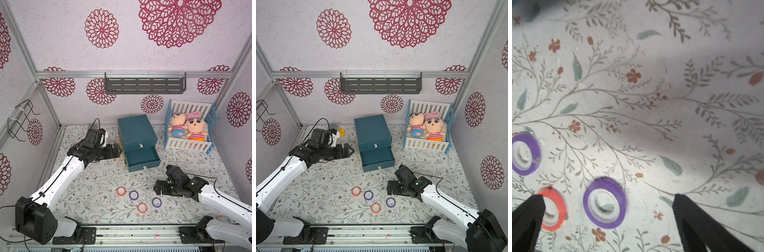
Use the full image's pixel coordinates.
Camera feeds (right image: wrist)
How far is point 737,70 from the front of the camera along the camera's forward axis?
14.3 centimetres

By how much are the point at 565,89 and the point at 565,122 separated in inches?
1.50

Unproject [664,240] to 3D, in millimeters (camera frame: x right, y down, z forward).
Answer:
(27, 120, 169)

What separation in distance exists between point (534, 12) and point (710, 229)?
0.256 meters

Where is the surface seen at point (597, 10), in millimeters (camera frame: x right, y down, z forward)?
(-45, -118, 146)

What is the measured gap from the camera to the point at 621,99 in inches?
6.12

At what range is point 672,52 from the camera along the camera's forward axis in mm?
145

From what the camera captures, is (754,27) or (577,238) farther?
(577,238)

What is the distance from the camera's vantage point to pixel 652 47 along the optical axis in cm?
14.6

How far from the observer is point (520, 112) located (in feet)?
0.563

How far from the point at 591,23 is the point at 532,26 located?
0.085 m

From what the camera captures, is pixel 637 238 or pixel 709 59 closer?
pixel 709 59

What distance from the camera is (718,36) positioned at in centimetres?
14.1

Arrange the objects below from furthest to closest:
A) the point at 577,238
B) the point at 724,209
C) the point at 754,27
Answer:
the point at 577,238, the point at 724,209, the point at 754,27

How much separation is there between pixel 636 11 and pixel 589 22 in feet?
0.173

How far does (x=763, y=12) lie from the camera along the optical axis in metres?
0.137

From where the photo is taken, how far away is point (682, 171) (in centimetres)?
15.8
